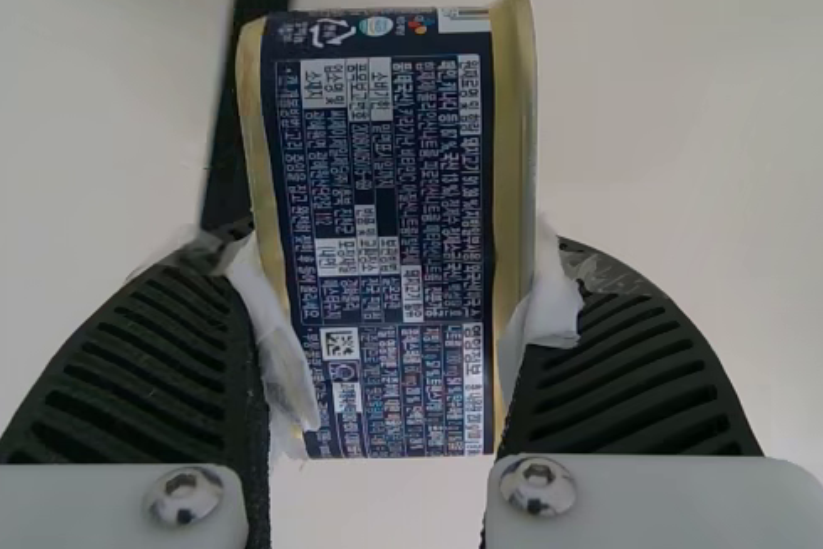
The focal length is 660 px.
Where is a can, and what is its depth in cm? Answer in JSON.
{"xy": [390, 183], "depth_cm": 10.2}
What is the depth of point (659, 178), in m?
0.266
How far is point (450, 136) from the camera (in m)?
0.100
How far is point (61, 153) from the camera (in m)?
0.211
